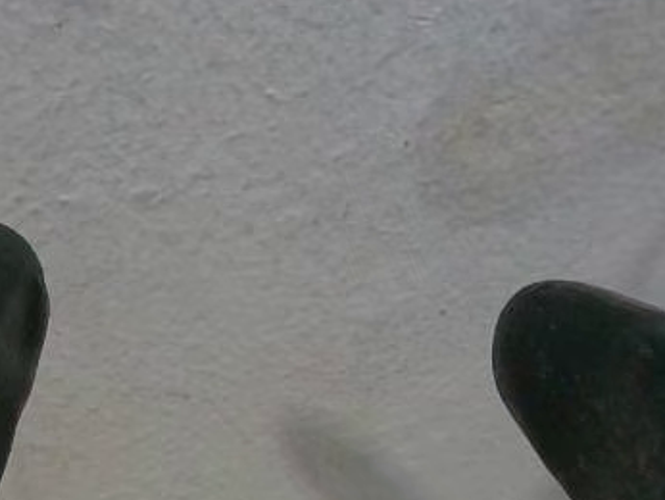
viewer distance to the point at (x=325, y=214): 15.8 centimeters
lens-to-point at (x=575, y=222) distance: 17.9 centimeters
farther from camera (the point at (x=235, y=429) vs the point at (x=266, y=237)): the point at (x=235, y=429)
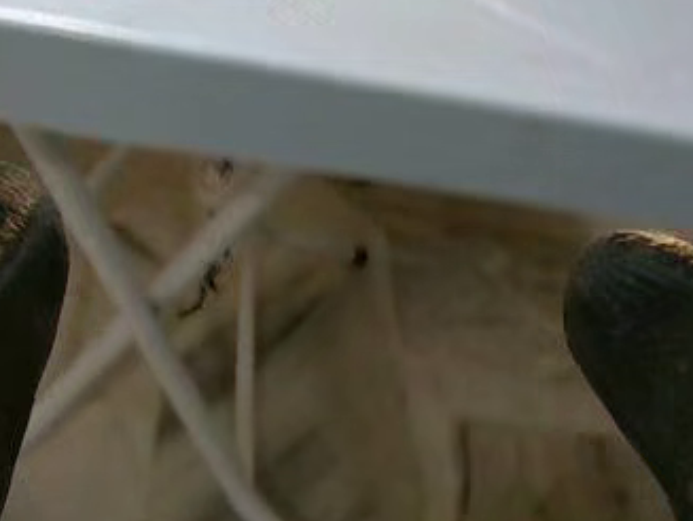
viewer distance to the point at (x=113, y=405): 94.8 centimeters
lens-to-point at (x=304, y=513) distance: 93.4 centimeters
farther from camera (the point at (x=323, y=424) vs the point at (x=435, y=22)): the point at (x=323, y=424)
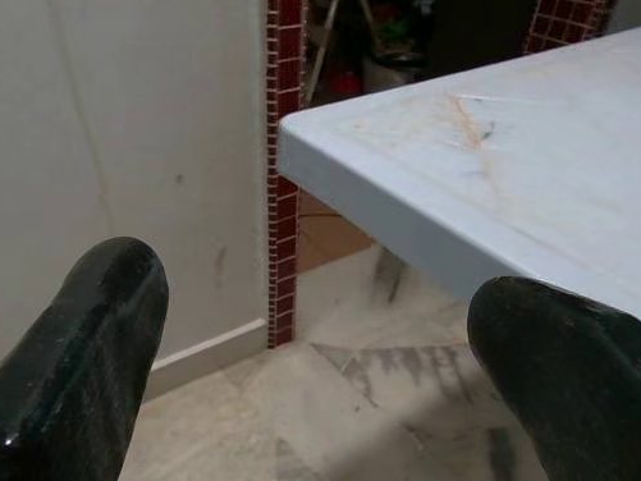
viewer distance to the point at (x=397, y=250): 34.5 centimeters
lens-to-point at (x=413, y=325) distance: 120.3 centimeters
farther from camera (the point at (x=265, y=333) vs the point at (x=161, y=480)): the point at (x=265, y=333)
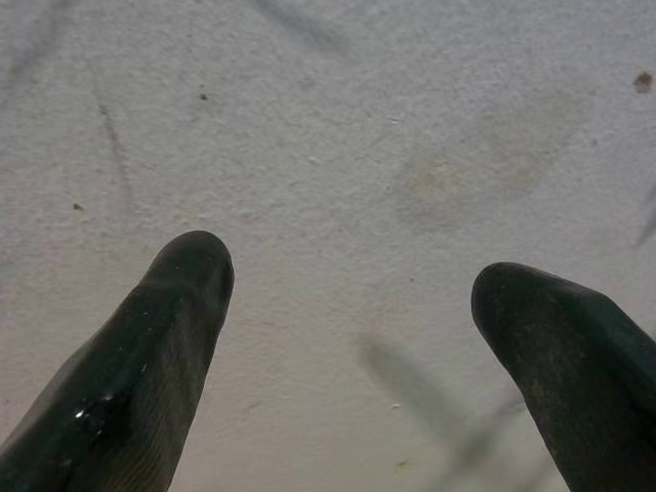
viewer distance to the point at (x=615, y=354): 6.3 centimeters
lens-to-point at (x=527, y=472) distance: 29.0 centimeters
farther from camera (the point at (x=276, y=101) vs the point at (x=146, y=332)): the point at (x=276, y=101)
